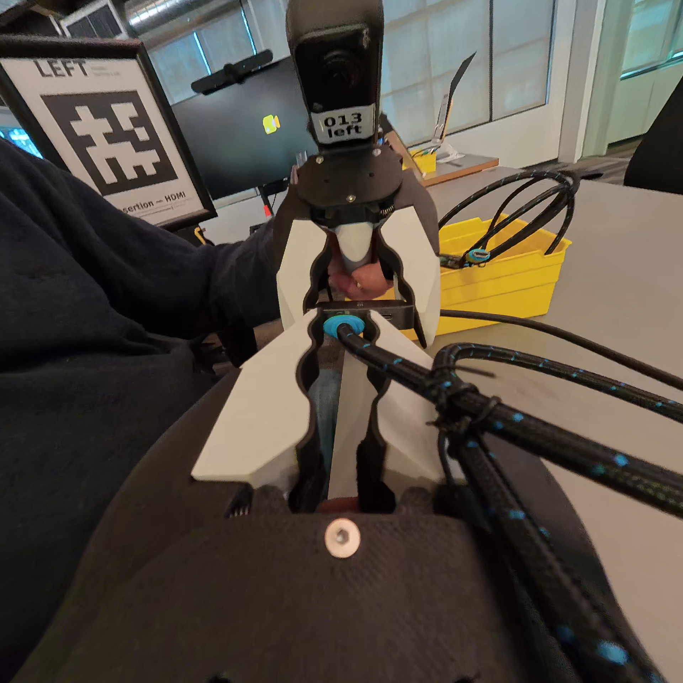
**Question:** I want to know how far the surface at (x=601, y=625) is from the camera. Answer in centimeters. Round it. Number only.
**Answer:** 4

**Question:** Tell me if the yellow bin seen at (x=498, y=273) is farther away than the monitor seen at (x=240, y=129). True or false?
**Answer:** false

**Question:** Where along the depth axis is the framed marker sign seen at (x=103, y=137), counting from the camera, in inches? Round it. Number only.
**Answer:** 21

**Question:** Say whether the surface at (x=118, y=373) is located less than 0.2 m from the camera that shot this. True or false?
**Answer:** false

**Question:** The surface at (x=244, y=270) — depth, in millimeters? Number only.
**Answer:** 368

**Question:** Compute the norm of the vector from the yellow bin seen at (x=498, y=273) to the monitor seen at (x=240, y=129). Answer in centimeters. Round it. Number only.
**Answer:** 382

